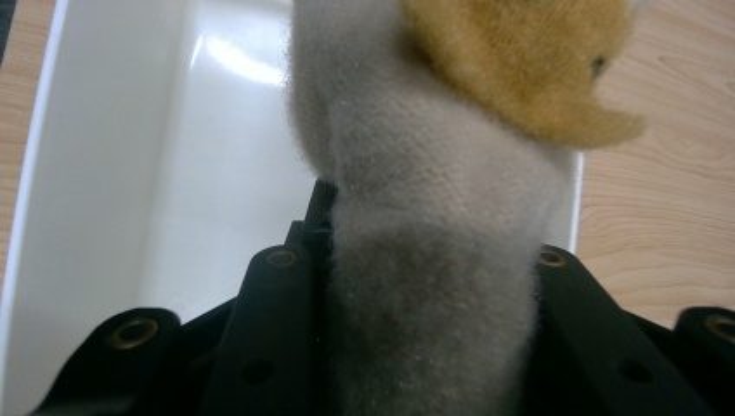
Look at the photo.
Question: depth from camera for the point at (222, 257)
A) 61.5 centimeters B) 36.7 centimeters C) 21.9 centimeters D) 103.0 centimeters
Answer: C) 21.9 centimeters

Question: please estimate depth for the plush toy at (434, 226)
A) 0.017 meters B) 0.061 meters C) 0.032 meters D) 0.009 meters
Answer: B) 0.061 meters

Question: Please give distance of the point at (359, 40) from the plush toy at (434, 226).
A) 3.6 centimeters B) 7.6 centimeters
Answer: A) 3.6 centimeters

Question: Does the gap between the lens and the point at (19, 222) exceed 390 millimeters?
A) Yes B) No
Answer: B) No

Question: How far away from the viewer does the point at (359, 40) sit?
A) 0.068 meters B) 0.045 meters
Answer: A) 0.068 meters

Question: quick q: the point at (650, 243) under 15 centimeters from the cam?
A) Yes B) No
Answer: B) No

